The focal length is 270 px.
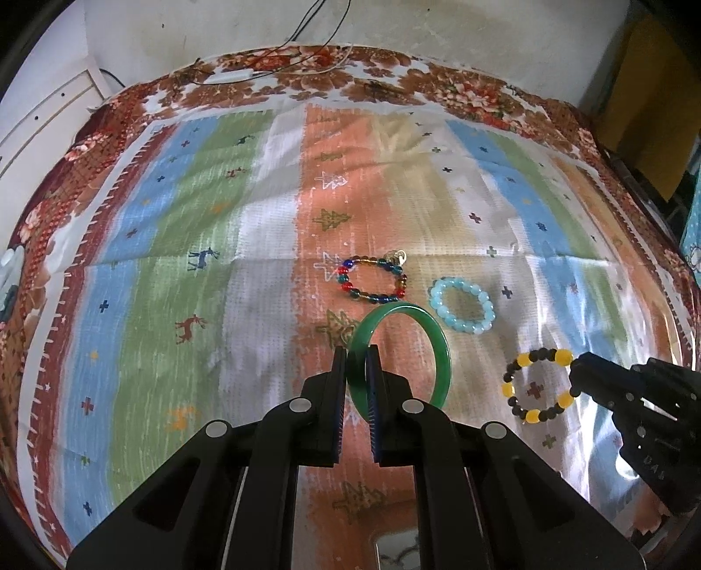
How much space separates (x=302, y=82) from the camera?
1.738ft

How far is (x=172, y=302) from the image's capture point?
22.0 cm

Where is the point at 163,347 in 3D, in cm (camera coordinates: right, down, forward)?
(-17.6, 5.2, 19.7)

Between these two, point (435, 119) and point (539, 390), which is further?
point (435, 119)

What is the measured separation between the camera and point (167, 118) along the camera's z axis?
1.393 feet

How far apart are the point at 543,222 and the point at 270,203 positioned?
416 millimetres

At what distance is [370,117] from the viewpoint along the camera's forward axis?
453 mm

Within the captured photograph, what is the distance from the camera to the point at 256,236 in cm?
27.4

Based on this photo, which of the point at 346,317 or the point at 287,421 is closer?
the point at 287,421

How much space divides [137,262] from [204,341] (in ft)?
0.48

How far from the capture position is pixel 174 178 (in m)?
0.32

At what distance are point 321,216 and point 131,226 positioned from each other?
26.7cm

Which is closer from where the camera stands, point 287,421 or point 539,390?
point 287,421

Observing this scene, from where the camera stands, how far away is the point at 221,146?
0.36 metres

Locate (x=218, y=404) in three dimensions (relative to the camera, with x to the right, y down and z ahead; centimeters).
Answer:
(-10.9, 9.1, 18.1)

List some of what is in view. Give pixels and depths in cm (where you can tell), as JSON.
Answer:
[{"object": "multicoloured bead bracelet", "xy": [373, 279]}, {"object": "light blue bead bracelet", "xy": [460, 305]}, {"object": "floral bedspread", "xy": [394, 79], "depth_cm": 57.8}, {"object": "green bangle", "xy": [438, 347]}, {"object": "striped patterned cloth", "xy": [219, 263], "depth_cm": 25.0}]

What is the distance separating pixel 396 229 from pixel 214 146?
1.122ft

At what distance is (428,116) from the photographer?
1.634 feet
